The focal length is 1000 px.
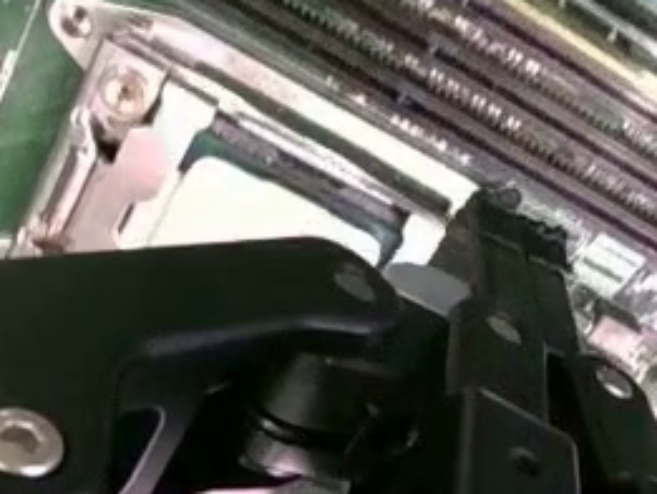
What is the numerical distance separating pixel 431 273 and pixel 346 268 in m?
0.023

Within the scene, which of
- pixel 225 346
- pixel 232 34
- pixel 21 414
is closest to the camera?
pixel 21 414

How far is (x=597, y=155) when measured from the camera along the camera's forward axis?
17.7 centimetres

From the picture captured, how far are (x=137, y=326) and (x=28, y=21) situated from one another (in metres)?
0.104

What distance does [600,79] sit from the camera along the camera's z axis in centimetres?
17.2

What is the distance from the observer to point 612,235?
0.184m

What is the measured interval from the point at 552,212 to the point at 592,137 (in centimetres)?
1.8

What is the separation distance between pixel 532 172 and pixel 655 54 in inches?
1.18

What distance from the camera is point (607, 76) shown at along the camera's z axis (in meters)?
0.171

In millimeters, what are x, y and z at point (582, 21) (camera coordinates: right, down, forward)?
(38, -33, 148)

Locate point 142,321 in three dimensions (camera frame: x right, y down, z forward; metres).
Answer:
(-0.017, 0.007, 0.092)

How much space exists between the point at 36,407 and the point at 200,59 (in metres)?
0.109

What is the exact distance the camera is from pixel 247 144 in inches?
7.21

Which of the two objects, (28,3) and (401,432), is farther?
(28,3)

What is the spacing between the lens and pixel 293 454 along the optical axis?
0.108 metres

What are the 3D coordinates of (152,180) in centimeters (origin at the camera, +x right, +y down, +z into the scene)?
(-3.1, -1.2, 18.4)

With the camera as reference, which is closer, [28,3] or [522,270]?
[522,270]

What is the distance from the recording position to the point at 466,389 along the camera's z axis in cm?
9.7

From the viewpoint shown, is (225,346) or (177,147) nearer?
(225,346)

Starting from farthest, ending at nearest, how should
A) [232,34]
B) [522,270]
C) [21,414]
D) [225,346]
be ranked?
[232,34], [522,270], [225,346], [21,414]

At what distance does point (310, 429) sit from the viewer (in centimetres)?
10.8

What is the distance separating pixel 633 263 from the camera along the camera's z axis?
0.193 metres

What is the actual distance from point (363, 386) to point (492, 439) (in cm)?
2.2
